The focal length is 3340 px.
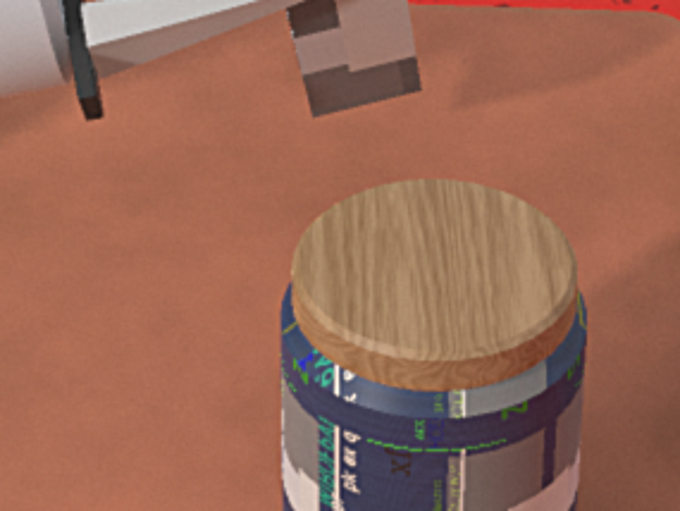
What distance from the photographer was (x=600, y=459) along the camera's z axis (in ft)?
3.446

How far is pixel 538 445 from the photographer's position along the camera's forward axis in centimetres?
95.1

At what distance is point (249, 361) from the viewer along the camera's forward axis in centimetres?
108.7

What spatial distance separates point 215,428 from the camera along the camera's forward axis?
3.483 feet

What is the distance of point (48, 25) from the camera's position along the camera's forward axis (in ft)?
3.322

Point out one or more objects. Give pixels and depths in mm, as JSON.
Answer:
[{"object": "jar", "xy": [433, 404], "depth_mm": 931}]
